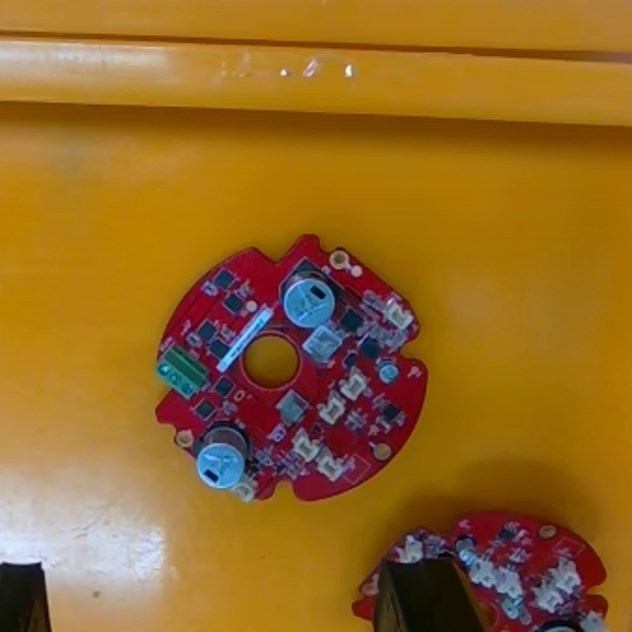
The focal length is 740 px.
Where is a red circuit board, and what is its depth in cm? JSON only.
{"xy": [367, 328], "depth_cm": 24.8}
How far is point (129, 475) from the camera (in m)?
0.272
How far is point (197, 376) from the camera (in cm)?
24.8
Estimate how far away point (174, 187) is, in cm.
24.6
